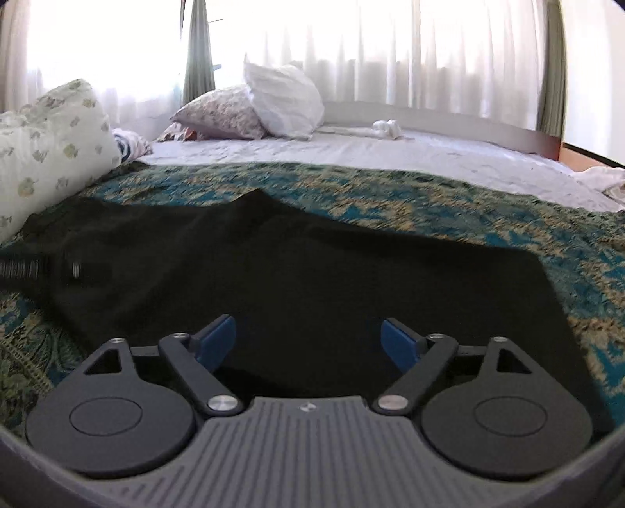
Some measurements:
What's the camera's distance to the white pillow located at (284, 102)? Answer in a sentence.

The camera is 997 millimetres from the white pillow located at (284, 102).

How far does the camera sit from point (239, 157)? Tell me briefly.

Roughly 710 millimetres from the viewpoint.

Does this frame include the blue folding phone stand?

no

